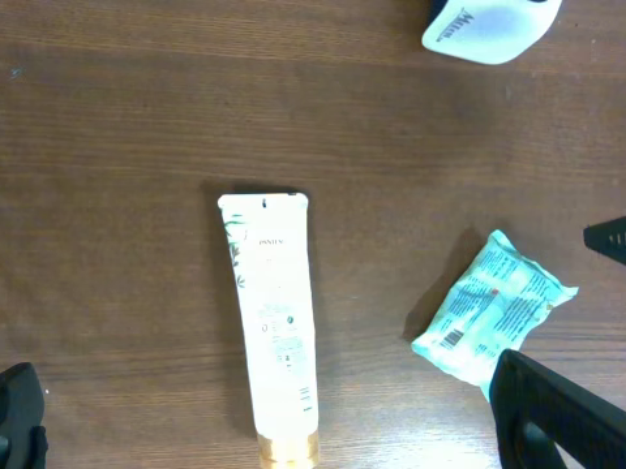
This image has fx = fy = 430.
Left or right: which way does the tube travel to reach the package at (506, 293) in this shot?
Options: left | right
right
For the package to reach the tube, which vertical direction in the image does it need to move?
Options: down | up
up
